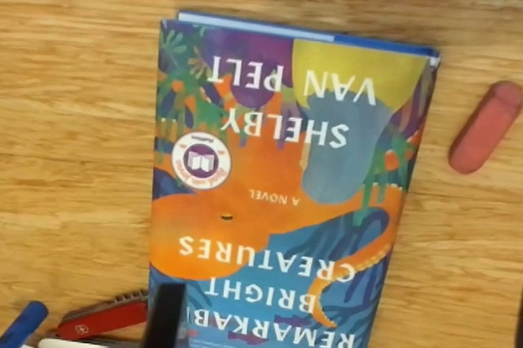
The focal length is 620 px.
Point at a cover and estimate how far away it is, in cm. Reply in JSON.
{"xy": [290, 113], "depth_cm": 36.9}
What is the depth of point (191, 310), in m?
0.450
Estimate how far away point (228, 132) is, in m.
0.381
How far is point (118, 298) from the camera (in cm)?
49.1
